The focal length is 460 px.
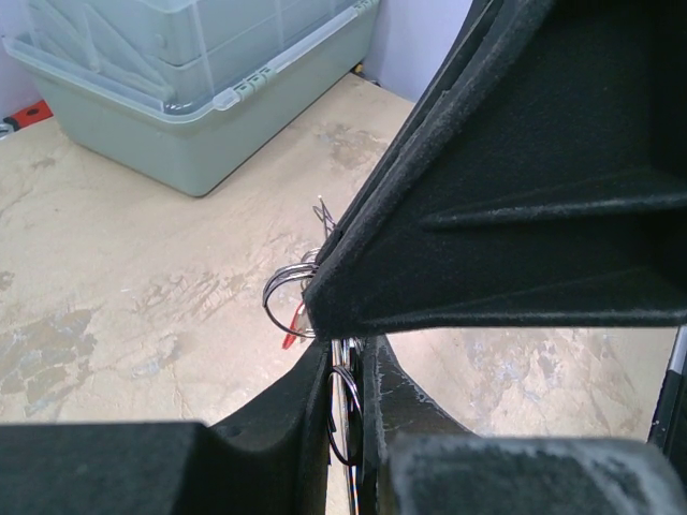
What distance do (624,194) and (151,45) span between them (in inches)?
15.39

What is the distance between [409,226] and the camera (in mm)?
91

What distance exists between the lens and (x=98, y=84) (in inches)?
16.56

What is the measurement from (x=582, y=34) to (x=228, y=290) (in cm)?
38.6

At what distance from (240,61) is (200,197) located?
14.6 centimetres

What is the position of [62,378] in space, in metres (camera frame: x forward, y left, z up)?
(0.363, 0.212, -0.092)

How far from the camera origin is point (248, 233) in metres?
0.472

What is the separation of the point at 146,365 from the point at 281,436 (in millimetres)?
346

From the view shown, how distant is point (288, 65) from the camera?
48.6 cm

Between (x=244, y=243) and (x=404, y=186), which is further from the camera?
(x=244, y=243)

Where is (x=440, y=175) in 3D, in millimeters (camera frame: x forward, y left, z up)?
(86, -18, 15)

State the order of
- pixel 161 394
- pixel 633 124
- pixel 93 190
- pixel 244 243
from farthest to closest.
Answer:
pixel 93 190, pixel 244 243, pixel 161 394, pixel 633 124

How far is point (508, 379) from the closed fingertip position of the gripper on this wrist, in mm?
288

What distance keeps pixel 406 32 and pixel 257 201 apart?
0.364 meters

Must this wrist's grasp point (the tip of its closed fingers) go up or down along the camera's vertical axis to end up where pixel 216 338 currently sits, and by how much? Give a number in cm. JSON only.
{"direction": "down", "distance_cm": 4.2}

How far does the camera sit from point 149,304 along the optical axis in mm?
411

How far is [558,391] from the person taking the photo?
38.3cm

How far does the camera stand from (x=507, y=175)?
0.276 feet

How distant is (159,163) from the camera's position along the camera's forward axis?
18.47 inches

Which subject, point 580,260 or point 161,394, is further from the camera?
point 161,394

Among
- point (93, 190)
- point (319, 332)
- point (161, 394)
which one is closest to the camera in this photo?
point (319, 332)

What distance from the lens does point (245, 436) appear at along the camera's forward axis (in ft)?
0.223

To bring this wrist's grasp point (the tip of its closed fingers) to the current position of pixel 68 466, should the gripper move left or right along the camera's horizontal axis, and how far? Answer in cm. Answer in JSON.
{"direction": "left", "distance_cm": 2.3}

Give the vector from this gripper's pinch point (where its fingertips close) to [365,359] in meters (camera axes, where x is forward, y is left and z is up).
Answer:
(-0.031, -0.002, 0.000)

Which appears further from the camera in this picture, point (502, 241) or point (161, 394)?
point (161, 394)

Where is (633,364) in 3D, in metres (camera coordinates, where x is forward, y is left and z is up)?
(0.405, -0.269, -0.099)

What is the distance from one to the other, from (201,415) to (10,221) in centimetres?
28.1
